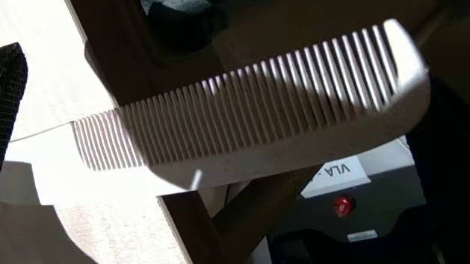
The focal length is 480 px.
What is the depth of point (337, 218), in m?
0.705
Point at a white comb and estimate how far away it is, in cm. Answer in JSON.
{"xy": [311, 106], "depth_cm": 10.5}
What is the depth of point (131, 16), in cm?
16.7
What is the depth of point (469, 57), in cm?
76.2
